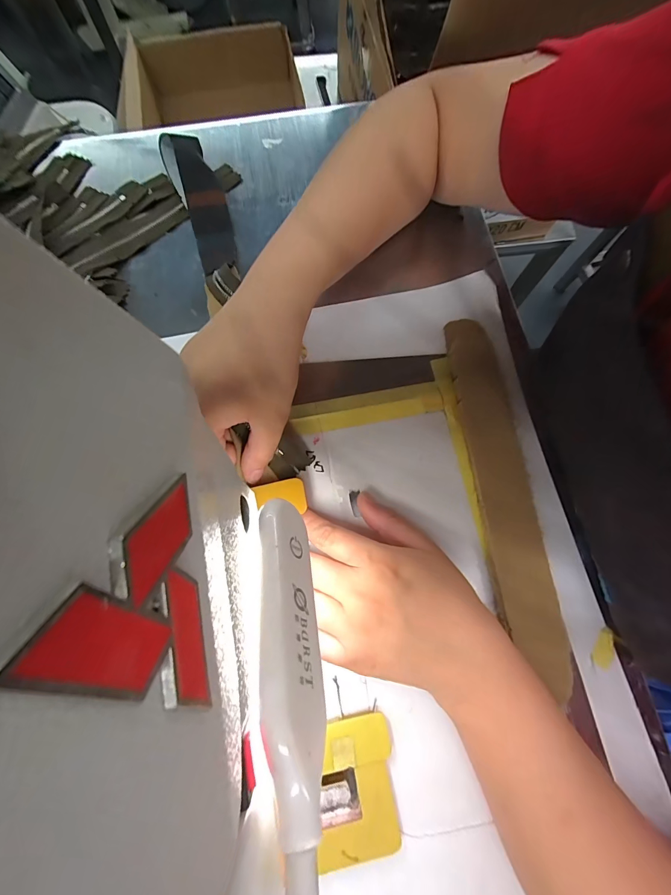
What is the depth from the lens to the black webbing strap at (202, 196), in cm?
29.9
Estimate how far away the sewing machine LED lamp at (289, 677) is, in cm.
12.6
